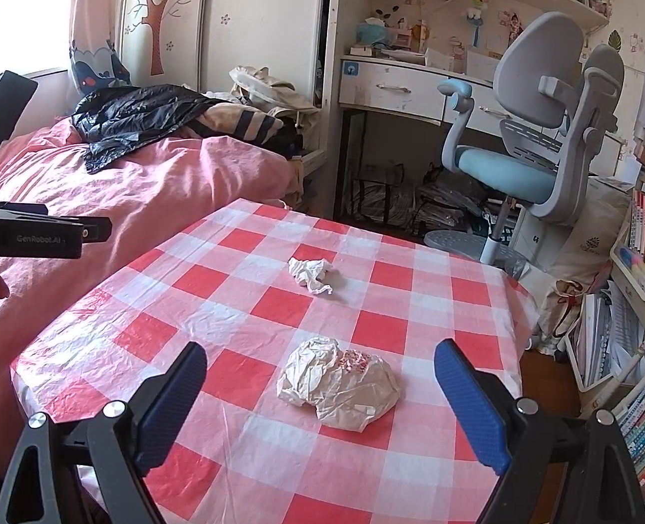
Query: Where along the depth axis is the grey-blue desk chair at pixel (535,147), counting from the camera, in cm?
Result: 57.7
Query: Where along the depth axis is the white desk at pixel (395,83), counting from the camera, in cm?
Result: 100.0
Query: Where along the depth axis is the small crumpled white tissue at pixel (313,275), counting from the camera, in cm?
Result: 37.5
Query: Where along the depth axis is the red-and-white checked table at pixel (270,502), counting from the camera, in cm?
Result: 16.3
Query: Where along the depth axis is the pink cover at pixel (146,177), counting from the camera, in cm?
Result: 53.2
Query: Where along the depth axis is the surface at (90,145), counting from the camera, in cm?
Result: 57.6
